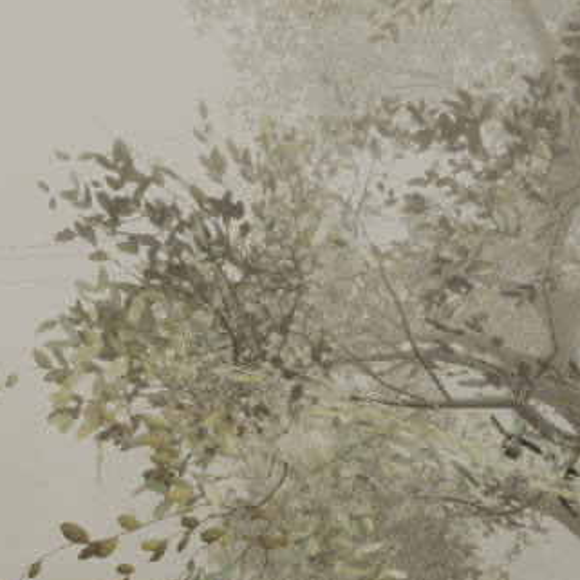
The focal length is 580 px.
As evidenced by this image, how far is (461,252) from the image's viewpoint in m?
5.14

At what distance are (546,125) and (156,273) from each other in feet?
11.3

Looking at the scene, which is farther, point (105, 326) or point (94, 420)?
point (105, 326)

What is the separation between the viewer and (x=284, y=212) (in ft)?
14.8

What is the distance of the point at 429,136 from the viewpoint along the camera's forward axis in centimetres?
522

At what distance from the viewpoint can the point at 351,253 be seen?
32.7 feet

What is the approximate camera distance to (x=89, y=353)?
342 centimetres

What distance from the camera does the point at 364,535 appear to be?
30.7 ft

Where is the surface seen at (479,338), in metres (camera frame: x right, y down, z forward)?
(2.60, 0.68, 8.00)

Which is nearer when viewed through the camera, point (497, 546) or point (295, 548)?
point (295, 548)

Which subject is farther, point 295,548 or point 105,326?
point 295,548

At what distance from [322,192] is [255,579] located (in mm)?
7414

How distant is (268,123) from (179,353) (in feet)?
6.50

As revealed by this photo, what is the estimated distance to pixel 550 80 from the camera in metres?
4.99

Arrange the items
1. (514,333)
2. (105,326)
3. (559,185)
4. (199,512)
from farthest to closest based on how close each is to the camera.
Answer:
(199,512) > (514,333) > (559,185) > (105,326)

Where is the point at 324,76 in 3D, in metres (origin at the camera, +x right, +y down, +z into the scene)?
(0.37, -2.34, 6.44)

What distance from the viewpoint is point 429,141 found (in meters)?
5.22

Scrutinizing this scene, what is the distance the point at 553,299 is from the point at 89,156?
20.5 feet

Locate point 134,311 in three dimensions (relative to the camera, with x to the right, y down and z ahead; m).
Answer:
(-0.99, 0.14, 3.66)

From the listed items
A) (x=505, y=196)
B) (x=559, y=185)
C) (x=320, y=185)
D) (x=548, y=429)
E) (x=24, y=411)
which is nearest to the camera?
(x=320, y=185)
